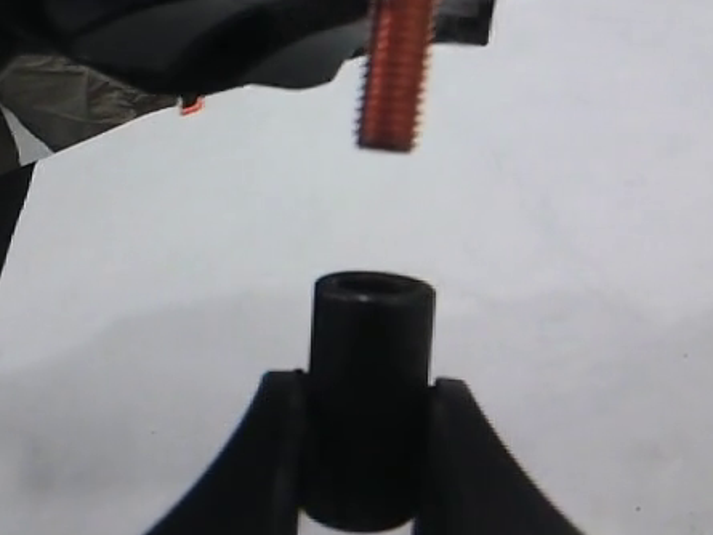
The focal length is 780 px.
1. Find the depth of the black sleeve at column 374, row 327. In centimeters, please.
I'd estimate 11.0 centimeters.
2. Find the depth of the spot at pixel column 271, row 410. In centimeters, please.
I'd estimate 10.8 centimeters.
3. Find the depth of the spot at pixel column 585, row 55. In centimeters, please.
I'd estimate 46.4 centimeters.
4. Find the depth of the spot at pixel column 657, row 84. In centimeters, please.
I'd estimate 41.5 centimeters.
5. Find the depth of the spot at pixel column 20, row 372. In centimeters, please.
I'd estimate 42.3 centimeters.
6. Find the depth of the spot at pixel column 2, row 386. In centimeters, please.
I'd estimate 42.0 centimeters.
